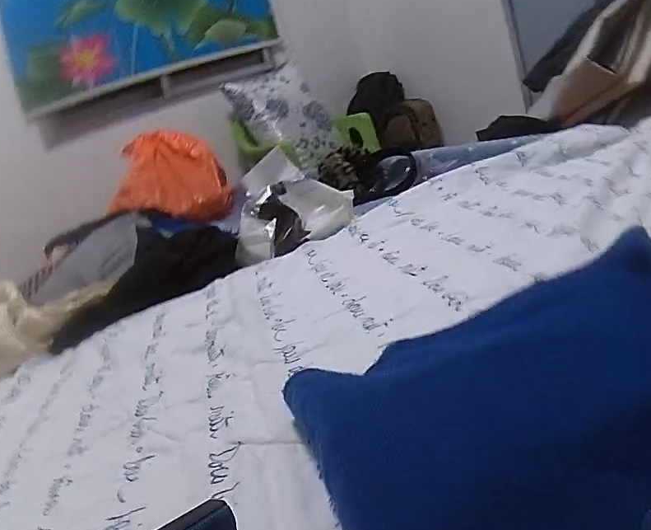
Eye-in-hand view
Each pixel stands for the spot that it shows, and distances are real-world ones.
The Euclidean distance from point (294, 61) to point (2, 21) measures 1.38 m.
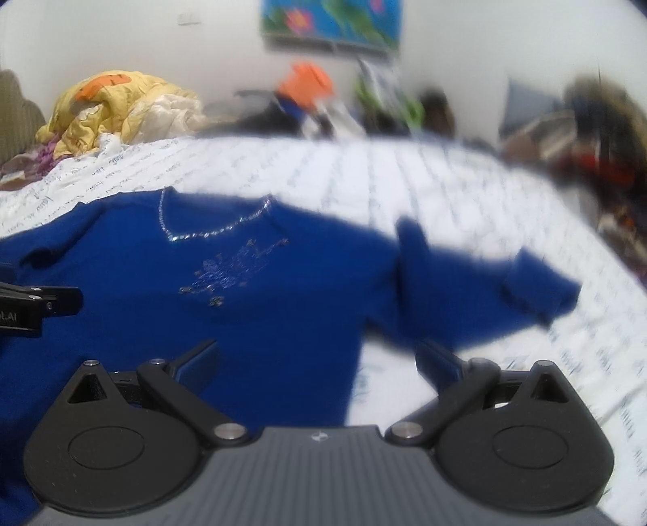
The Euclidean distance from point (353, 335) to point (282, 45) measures 2.43 m.
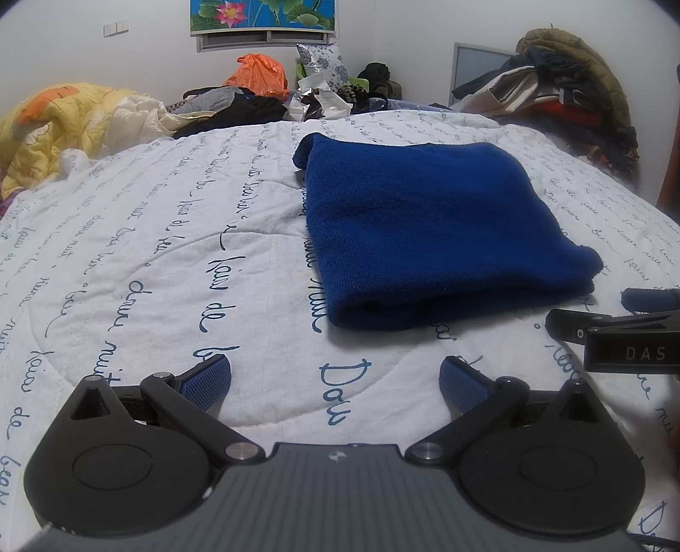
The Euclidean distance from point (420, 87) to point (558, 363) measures 2.87 m.
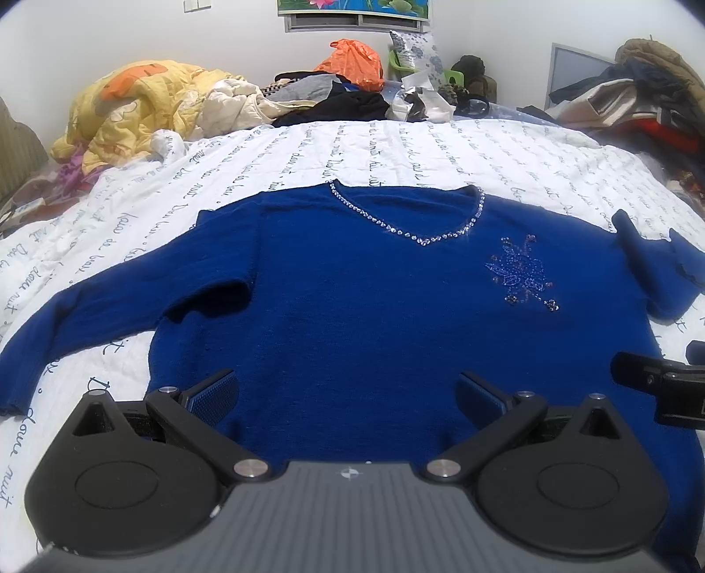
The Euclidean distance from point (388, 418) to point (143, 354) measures 0.18 m.
